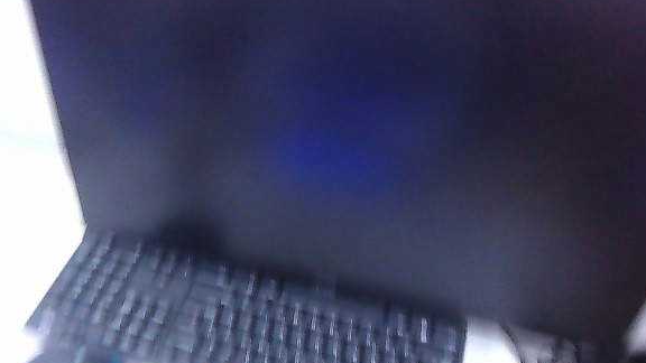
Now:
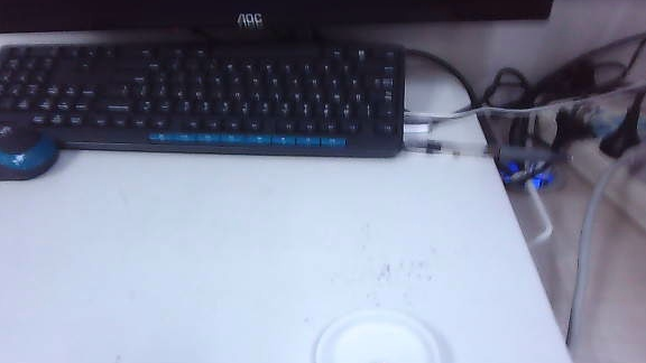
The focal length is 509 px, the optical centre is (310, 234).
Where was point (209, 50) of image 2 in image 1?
[278, 290]
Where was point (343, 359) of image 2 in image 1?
out of view
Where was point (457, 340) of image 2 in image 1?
out of view
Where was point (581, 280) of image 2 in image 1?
out of view
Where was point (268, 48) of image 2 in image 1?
[334, 299]
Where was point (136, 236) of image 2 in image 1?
out of view
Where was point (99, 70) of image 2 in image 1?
[172, 290]
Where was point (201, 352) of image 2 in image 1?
out of view
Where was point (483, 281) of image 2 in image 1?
out of view
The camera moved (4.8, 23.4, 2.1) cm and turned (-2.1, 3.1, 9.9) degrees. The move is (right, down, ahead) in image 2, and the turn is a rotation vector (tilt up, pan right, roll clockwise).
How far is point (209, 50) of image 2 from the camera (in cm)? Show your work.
Same point in image 1: (278, 290)
Lens distortion: small
Without the rotation = (278, 290) rotated by (2.1, -3.1, -9.9) degrees = (259, 279)
Parallax in y = 279 - 50 = 229 px
Pixels from centre = 279 - 234 = 45 px
Depth = (focal length * move down - pixels from centre * move ahead) / parallax = (509 * 23.4 - 45 * 2.1) / 229 = (11910.6 - 94.5) / 229 = 11816.1 / 229 = 51.6 cm
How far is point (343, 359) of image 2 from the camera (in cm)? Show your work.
Same point in image 1: out of view, so can't triangulate
Depth by eye: about 28.7 cm
